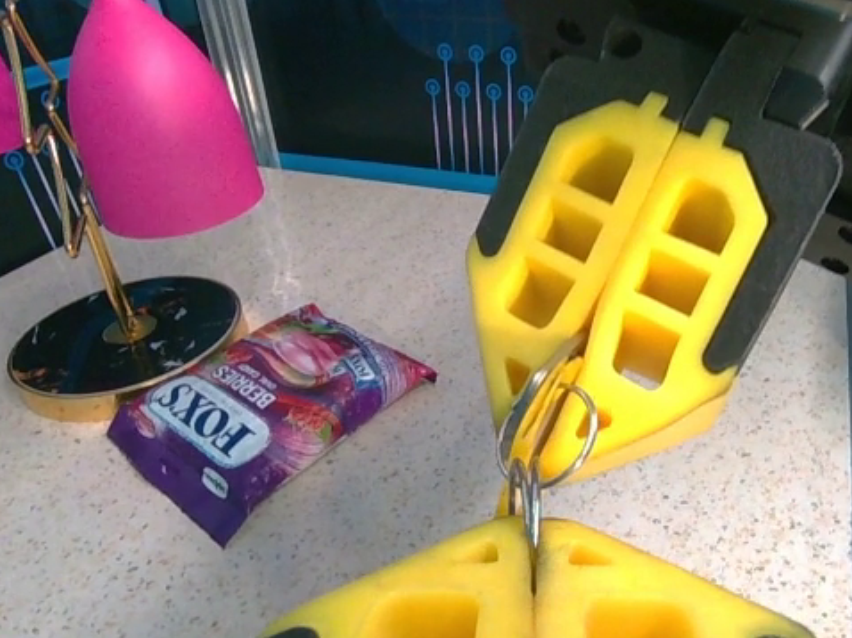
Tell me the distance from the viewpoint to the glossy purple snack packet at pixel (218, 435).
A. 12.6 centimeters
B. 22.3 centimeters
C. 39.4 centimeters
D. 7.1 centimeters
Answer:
C
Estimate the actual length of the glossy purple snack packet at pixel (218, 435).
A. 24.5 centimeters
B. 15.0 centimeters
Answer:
B
